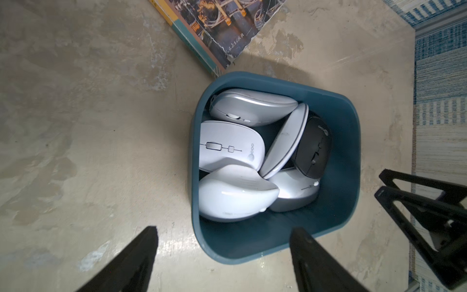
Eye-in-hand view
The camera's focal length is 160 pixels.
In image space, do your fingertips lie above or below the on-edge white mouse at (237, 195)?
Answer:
below
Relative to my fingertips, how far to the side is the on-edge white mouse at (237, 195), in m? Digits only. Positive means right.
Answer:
+0.011
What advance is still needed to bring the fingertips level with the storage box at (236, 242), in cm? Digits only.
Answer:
4.1
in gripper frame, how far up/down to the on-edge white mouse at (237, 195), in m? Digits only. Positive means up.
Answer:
-0.028
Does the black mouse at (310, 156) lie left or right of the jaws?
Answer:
right
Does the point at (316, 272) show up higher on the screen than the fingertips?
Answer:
no
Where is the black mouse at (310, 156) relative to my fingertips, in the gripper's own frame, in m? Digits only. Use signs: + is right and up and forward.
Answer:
(+0.117, -0.032, +0.131)
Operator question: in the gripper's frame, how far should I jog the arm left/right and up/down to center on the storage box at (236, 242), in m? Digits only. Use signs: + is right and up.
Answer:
(+0.010, -0.071)
